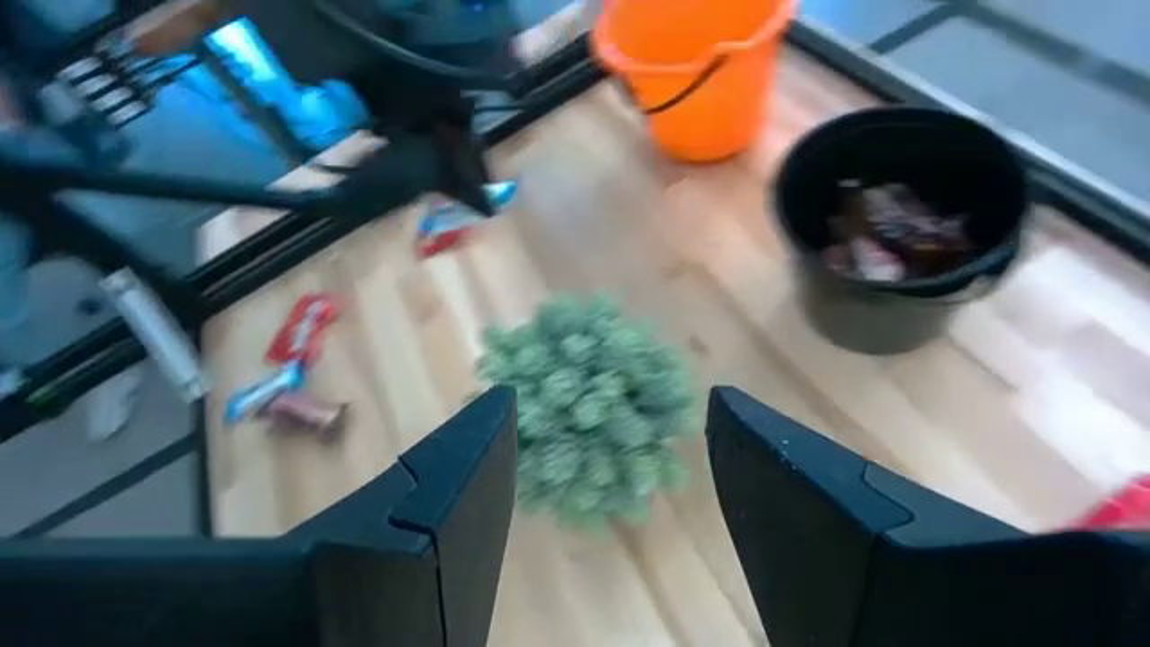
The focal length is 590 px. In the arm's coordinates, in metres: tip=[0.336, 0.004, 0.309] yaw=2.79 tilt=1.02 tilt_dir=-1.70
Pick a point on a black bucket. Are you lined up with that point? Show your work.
Black bucket: at (924, 150)
Spot straight below the gripper: (771, 635)
Error right in the picture ≈ 0.161 m
Error up in the picture ≈ 0.274 m
Picture right, in the arm's axes = (cos(yaw), sin(yaw)) = (cos(2.79), sin(2.79)) = (-0.939, 0.344)
Picture up, in the arm's axes = (-sin(yaw), cos(yaw)) = (-0.344, -0.939)
Move = error right * picture right + error up * picture up = 0.161 * (-0.939, 0.344) + 0.274 * (-0.344, -0.939) = (-0.245, -0.202) m
New position = tip + move = (0.336, 0.004) + (-0.245, -0.202) = (0.091, -0.198) m
Length of the move = sqrt((-0.245)^2 + (-0.202)^2) = 0.318 m
Lined up (within 0.02 m)? 0.318 >= 0.02, so no
